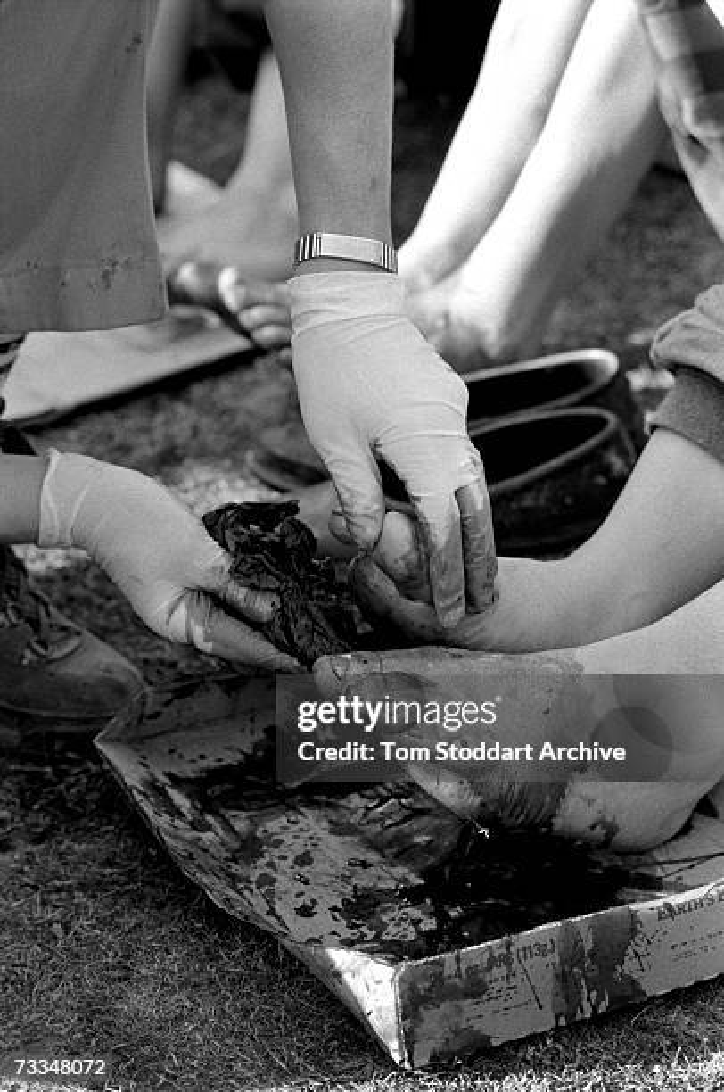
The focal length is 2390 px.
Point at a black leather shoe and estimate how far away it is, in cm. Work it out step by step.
Pixel: (484, 407)
Endpoints: (248, 461), (623, 375)
Span in the image = √((623 − 248)² + (461 − 375)²) = 385 px
True span ≈ 23.9 cm
Distance = focal length × true span / span in the image = 2390 × 23.9 / 385 = 148.4 cm
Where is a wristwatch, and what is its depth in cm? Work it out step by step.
Pixel: (346, 250)
Endpoints: (296, 243), (396, 256)
Span in the image = √((396 − 296)² + (256 − 243)²) = 101 px
True span ≈ 4.9 cm
Distance = focal length × true span / span in the image = 2390 × 4.9 / 101 = 116.0 cm
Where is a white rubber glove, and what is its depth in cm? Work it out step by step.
Pixel: (391, 425)
Endpoints: (320, 275), (480, 607)
Span in the image = √((480 − 320)² + (607 − 275)²) = 369 px
True span ≈ 17.7 cm
Distance = focal length × true span / span in the image = 2390 × 17.7 / 369 = 114.6 cm
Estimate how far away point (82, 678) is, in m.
1.29
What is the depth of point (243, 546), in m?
1.17
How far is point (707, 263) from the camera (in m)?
1.85
